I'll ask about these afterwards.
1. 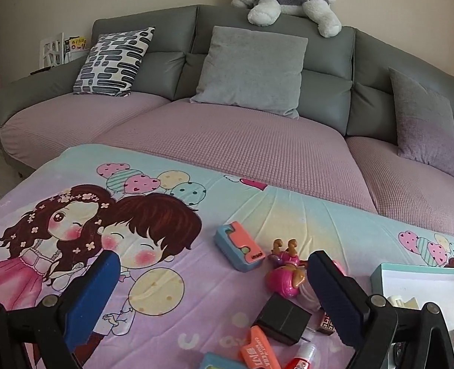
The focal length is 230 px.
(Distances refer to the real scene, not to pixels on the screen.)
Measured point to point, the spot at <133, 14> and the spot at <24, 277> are 1.440 metres apart.
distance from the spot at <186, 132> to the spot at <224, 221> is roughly 0.343 metres
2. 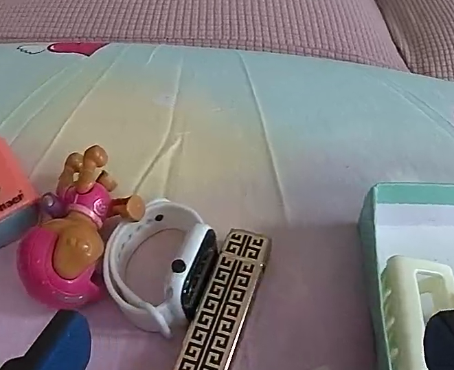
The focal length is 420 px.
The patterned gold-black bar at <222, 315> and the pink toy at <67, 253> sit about 0.067 metres from each other.
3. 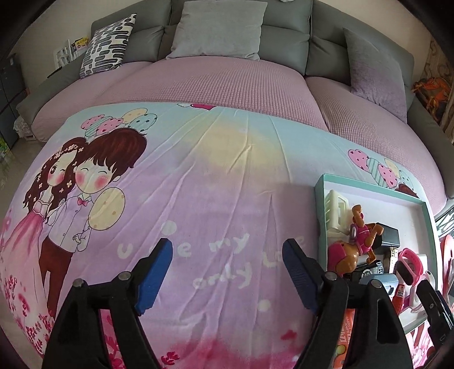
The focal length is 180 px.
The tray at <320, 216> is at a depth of 0.184 metres.
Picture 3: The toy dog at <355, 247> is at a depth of 0.139 metres.
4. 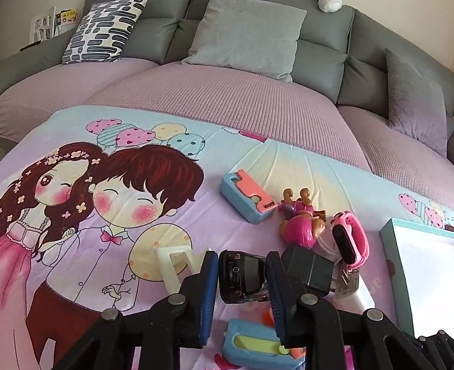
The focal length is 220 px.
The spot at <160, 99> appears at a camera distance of 0.476 metres.
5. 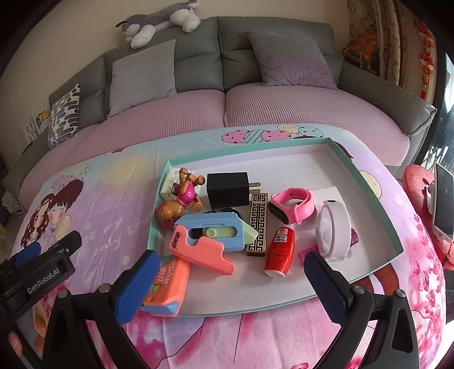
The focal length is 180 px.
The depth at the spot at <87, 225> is 0.243 metres.
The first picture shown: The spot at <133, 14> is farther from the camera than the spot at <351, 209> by 0.616 metres.
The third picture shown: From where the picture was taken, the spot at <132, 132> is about 0.269 metres away.
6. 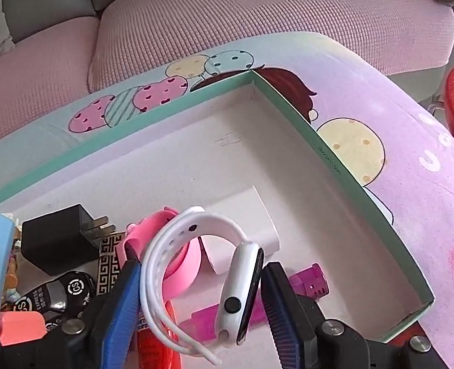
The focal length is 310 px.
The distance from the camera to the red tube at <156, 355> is 0.144 metres.
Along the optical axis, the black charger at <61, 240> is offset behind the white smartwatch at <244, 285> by 0.079 metres.
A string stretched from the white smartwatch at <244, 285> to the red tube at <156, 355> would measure 0.085 metres.
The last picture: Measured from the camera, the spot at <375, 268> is 0.170 metres away.
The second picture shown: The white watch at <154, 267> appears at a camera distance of 0.194 metres.
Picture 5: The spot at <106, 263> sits 0.195 metres from the camera.
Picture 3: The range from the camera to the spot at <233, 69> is 0.464 metres.
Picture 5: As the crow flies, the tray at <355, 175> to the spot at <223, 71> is 0.902 metres.
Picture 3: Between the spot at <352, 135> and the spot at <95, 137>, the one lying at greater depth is the spot at <352, 135>.
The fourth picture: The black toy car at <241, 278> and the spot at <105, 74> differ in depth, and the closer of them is the black toy car at <241, 278>.
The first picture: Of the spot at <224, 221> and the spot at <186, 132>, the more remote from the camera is the spot at <186, 132>.
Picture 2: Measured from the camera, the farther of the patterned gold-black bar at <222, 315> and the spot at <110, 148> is the spot at <110, 148>.
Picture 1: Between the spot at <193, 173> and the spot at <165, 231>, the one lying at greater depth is the spot at <193, 173>.
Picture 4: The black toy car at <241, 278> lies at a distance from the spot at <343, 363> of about 0.077 metres.
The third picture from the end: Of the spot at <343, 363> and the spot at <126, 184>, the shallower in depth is the spot at <343, 363>.
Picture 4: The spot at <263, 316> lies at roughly 0.167 metres from the camera.
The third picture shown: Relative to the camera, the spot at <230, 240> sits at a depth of 0.184 metres.
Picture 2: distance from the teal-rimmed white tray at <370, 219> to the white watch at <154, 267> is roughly 0.101 metres
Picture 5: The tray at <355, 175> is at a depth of 0.213 metres.
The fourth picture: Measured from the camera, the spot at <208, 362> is 0.132 metres away.
